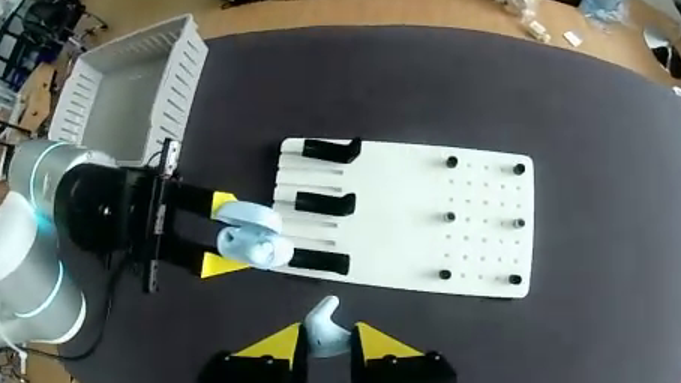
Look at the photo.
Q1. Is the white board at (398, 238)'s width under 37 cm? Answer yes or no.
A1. yes

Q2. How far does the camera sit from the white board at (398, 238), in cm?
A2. 33.3 cm

